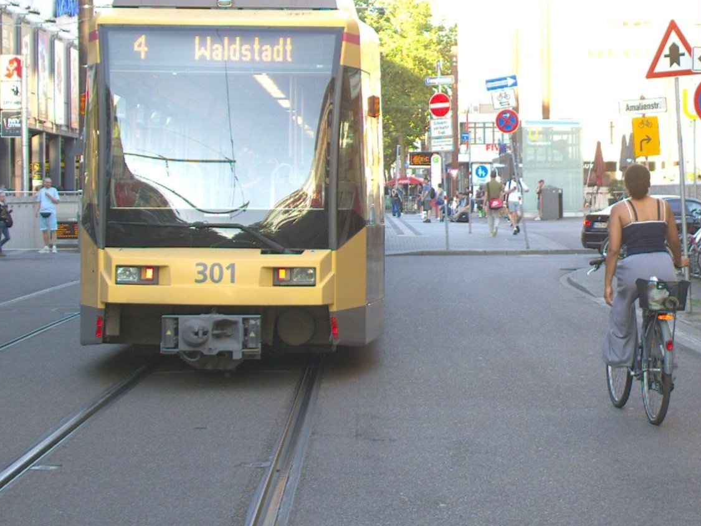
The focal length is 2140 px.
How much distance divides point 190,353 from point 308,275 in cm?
106

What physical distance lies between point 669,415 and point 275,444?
8.78ft

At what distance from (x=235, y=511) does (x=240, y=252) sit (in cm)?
593

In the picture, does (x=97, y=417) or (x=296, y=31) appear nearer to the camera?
(x=97, y=417)

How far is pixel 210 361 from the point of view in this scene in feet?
55.1

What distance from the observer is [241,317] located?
54.4 feet

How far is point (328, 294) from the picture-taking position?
16022 mm

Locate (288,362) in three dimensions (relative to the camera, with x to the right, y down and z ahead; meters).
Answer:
(-0.53, 0.85, 18.52)

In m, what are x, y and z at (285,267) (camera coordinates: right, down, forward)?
(-0.49, 0.03, 16.01)

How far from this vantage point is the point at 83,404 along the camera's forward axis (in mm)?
15602

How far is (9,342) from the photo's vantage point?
2218cm

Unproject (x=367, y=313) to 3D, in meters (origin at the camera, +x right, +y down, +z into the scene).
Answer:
(0.14, 0.39, 16.71)

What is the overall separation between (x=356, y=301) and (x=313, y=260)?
1.68 ft

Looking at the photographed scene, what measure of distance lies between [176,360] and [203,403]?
14.5 inches

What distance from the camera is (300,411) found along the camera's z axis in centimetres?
1510

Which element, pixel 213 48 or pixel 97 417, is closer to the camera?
pixel 97 417

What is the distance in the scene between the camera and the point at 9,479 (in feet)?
38.1

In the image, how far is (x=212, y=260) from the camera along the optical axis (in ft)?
52.6

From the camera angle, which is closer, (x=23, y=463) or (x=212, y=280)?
(x=23, y=463)

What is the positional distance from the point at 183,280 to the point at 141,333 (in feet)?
4.14

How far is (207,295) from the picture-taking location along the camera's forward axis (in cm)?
1598

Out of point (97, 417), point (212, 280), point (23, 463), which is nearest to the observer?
point (23, 463)

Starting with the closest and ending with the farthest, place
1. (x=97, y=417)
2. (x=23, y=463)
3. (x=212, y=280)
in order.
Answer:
(x=23, y=463) < (x=97, y=417) < (x=212, y=280)
